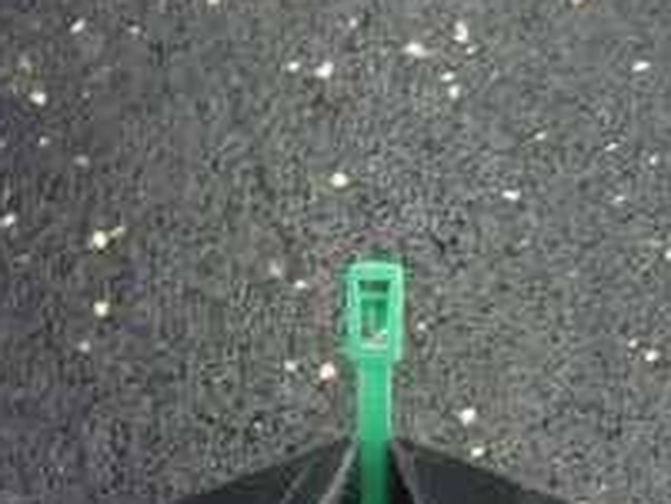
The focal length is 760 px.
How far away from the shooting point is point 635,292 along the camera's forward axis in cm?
22.8

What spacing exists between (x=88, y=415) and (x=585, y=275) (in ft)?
0.517

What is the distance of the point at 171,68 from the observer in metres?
0.246

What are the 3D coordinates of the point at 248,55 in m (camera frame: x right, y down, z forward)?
(-0.030, -0.066, 0.248)

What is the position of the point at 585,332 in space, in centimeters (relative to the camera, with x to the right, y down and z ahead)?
(7.7, 2.5, 22.3)

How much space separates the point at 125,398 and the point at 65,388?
0.063 feet

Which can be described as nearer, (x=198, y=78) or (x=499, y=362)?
(x=499, y=362)

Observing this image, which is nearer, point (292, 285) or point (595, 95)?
point (292, 285)

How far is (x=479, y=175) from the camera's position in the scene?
0.780ft

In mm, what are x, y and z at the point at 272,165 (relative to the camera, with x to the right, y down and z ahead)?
(-20, -27, 236)

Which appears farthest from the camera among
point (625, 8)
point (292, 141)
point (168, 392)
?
point (625, 8)

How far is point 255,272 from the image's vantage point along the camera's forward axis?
0.226 meters

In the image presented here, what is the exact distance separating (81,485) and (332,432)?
0.075 m

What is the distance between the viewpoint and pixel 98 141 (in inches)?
9.34

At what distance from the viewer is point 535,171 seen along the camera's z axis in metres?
0.239

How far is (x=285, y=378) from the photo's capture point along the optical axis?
0.217m

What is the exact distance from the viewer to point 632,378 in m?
0.220

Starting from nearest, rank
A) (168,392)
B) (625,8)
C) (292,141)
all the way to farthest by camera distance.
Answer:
1. (168,392)
2. (292,141)
3. (625,8)

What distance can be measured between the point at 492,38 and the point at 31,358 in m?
0.185

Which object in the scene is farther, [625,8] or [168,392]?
[625,8]

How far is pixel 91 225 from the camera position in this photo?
0.751 ft

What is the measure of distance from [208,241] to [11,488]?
0.097 metres

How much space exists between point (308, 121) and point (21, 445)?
13.5cm
